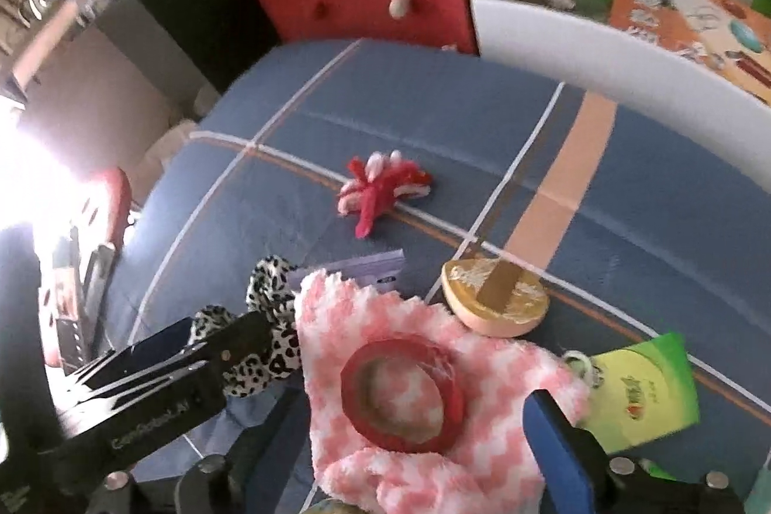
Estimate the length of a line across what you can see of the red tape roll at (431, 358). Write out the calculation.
Real size ≈ 5.5 cm
Opposite edges: (341, 395), (463, 395)
Size in the image = 463 − 341 = 122 px
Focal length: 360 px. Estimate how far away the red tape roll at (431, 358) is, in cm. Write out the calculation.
Distance from the camera = focal length × real size / size in the image = 360 × 5.5 / 122 = 16.2 cm
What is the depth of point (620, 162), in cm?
19.4
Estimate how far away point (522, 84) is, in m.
0.23
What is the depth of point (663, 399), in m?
0.13
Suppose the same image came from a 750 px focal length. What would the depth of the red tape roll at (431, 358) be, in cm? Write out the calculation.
Distance from the camera = focal length × real size / size in the image = 750 × 5.5 / 122 = 33.8 cm
